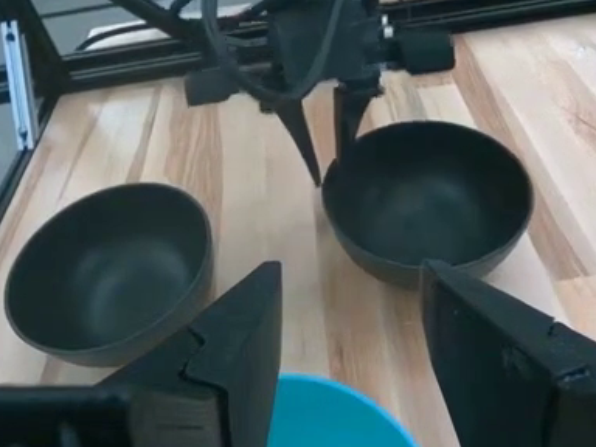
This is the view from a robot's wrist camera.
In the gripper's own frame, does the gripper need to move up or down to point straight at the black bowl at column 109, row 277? down
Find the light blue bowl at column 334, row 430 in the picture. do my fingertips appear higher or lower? higher
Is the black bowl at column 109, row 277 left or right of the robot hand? left
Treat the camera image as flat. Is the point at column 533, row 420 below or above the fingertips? below
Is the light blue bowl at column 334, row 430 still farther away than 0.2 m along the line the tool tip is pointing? no
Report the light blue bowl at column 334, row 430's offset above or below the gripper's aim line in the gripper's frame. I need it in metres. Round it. down by 0.14
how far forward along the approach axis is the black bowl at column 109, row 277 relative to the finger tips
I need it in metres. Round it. 0.26
